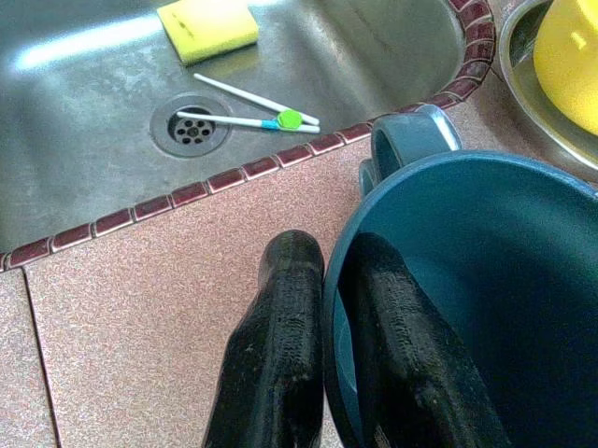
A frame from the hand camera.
How much farther the surface at (x=458, y=50) is than the surface at (x=79, y=416) from the camera: 4.5 inches.
In camera coordinates, the surface at (x=69, y=181) has a depth of 14.2 inches.
Relative to the camera, the surface at (x=109, y=217) sits at a depth of 7.5 inches.
Between the surface at (x=273, y=263) and the surface at (x=77, y=63), the one lying at greater depth is the surface at (x=77, y=63).
Along the camera's viewing axis, the surface at (x=344, y=104) is 16.2 inches out.
distance from the surface at (x=344, y=104) to the surface at (x=79, y=416) is roughly 14.2 inches
